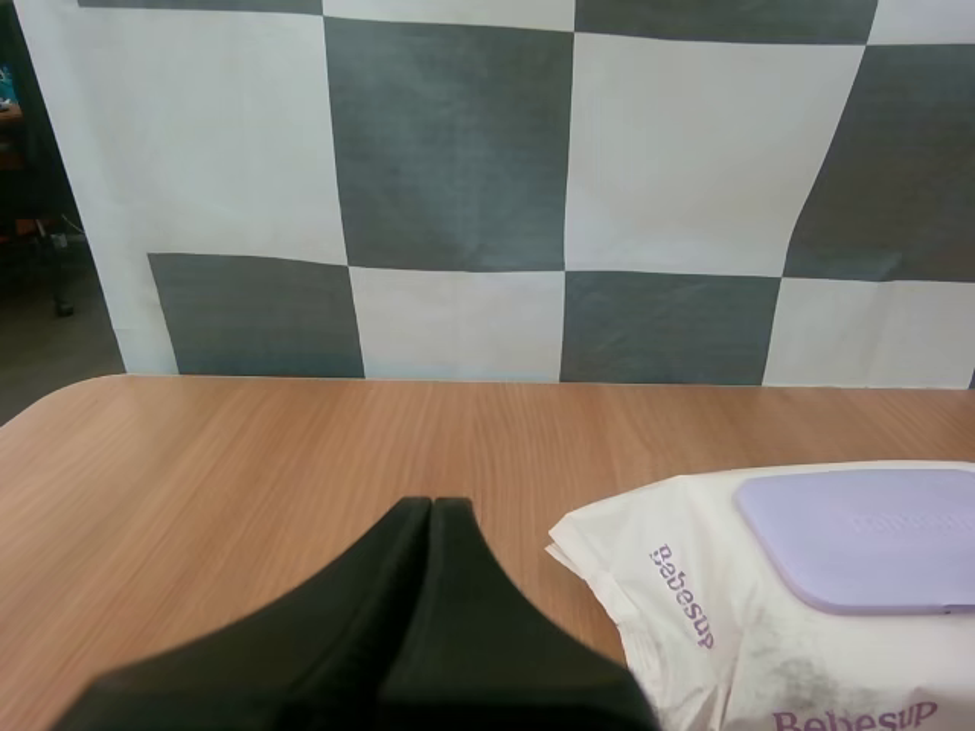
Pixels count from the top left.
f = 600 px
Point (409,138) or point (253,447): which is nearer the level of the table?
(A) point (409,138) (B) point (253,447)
B
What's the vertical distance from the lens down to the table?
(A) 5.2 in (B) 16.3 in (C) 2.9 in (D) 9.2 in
D
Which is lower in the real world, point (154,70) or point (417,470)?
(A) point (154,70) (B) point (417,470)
B
